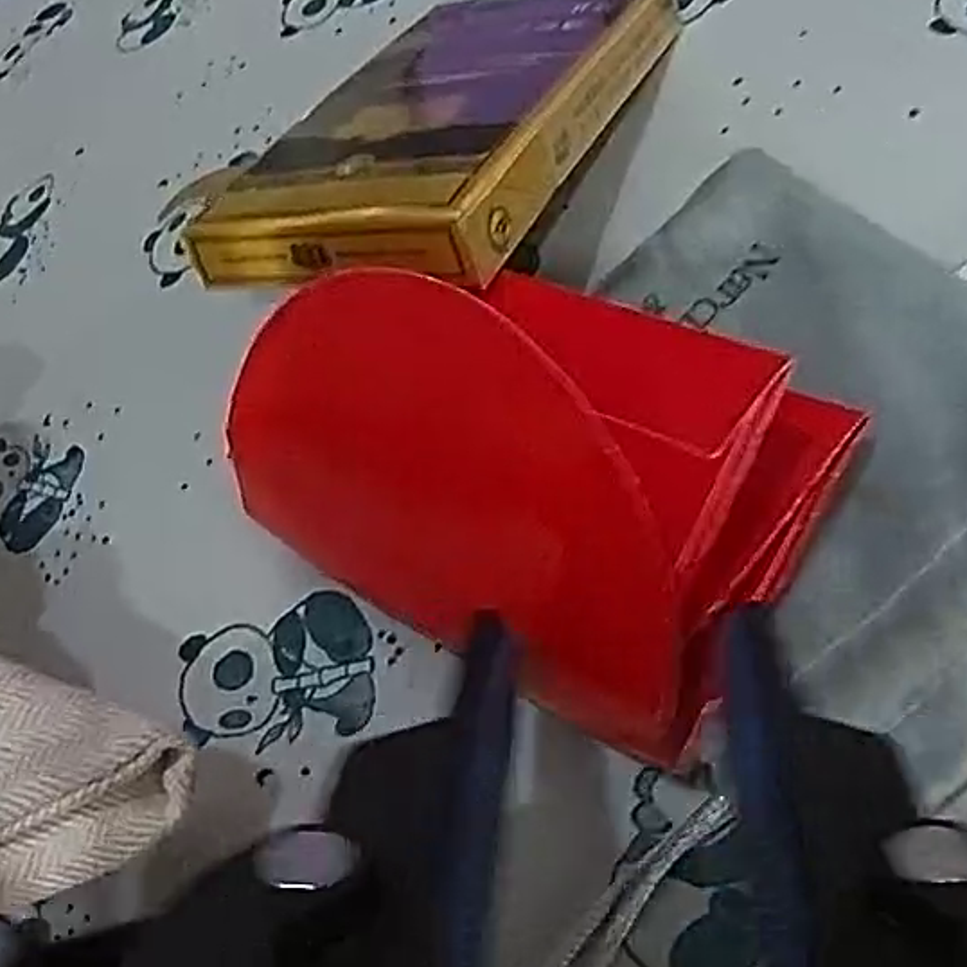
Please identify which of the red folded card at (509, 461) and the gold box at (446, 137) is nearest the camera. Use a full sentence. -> Between the gold box at (446, 137) and the red folded card at (509, 461), the nearer to the camera turns out to be the red folded card.
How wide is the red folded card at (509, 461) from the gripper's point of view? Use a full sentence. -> The true width of the red folded card at (509, 461) is 4.8 cm.
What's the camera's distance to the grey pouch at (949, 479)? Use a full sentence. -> The grey pouch at (949, 479) lies at roughly 14.1 cm from the camera.
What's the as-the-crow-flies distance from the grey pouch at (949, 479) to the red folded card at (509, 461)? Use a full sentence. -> The straight-line distance between the grey pouch at (949, 479) and the red folded card at (509, 461) is 5.8 cm.
